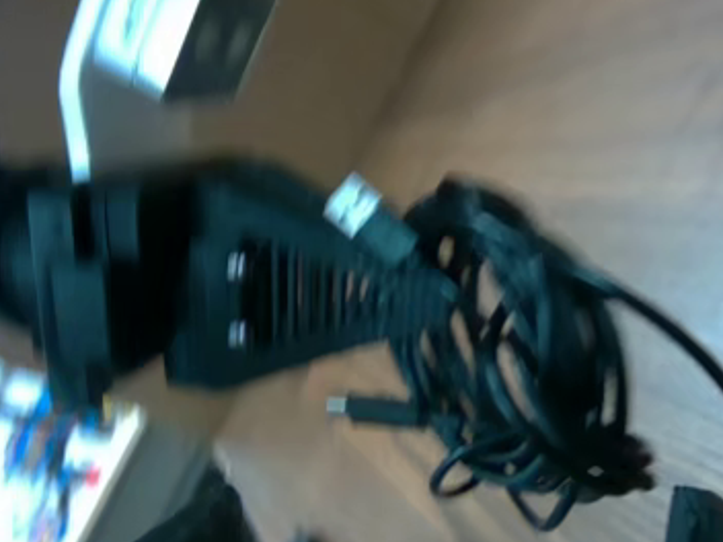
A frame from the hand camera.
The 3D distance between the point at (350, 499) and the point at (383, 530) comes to 70 millimetres.
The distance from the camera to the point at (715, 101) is 414 millimetres.
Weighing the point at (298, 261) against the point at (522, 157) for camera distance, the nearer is the point at (298, 261).
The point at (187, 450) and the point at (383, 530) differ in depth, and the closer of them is the point at (383, 530).
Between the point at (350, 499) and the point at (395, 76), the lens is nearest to the point at (350, 499).
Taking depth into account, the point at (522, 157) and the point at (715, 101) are 203 millimetres apart.
